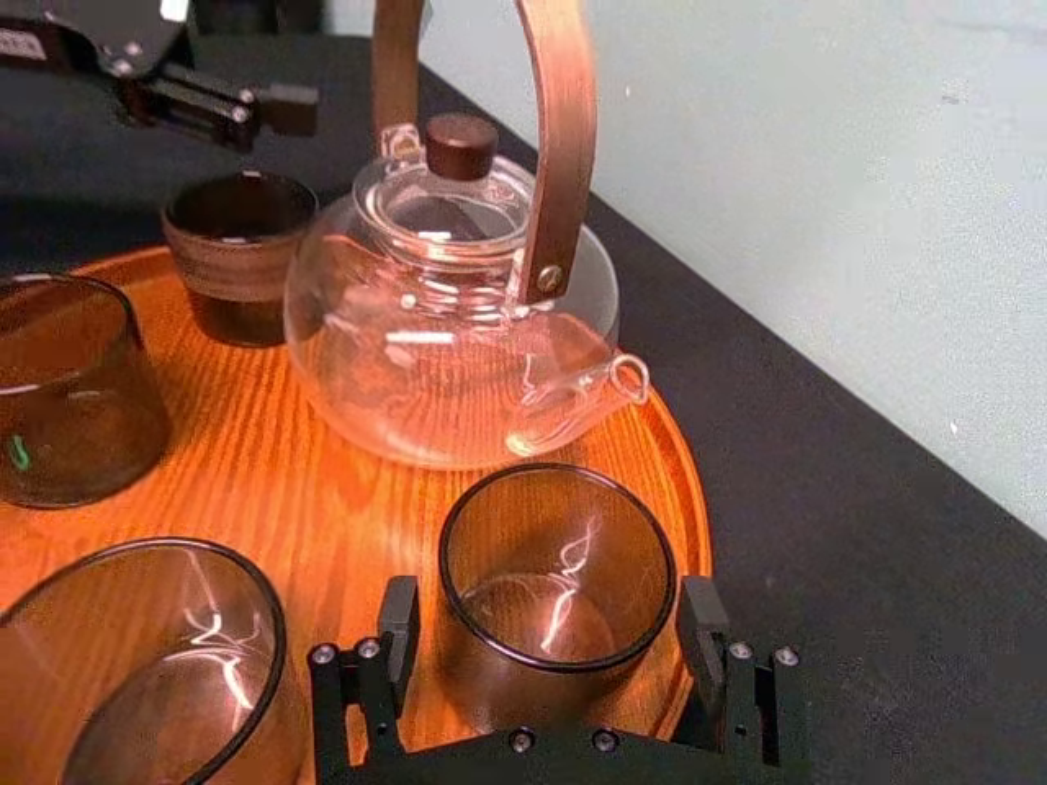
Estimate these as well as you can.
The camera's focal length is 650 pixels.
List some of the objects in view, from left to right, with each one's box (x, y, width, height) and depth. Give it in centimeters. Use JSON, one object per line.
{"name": "round wooden tray", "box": [0, 249, 712, 500], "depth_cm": 26.0}
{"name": "brown glass cup", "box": [0, 273, 170, 234], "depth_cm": 21.7}
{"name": "brown glass cup", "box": [0, 538, 308, 247], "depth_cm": 19.7}
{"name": "brown glass cup", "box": [162, 172, 155, 175], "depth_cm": 32.4}
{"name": "clear glass teapot", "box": [285, 0, 364, 469], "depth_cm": 22.9}
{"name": "brown glass cup", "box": [438, 463, 238, 270], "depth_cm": 23.7}

